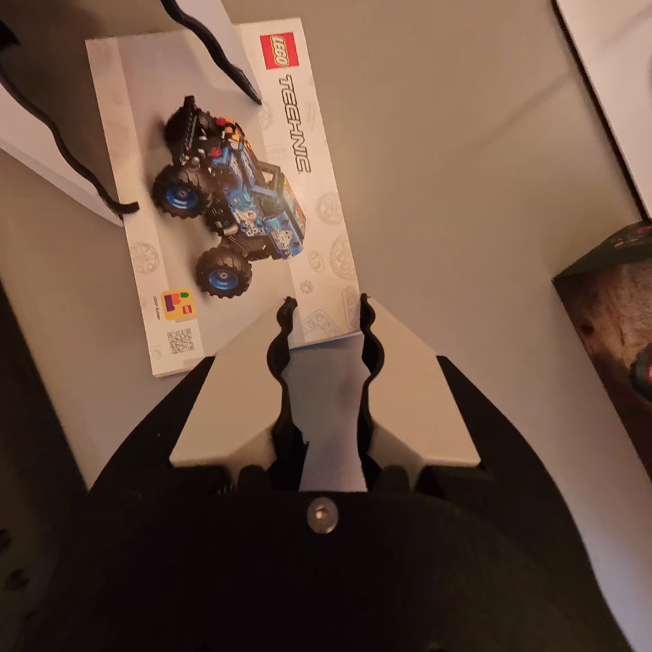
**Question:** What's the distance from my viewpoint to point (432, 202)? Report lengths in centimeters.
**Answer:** Roughly 18 cm.

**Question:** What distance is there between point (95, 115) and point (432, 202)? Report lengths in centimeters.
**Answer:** Roughly 21 cm.

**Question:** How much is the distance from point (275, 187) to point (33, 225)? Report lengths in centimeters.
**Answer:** Roughly 14 cm.

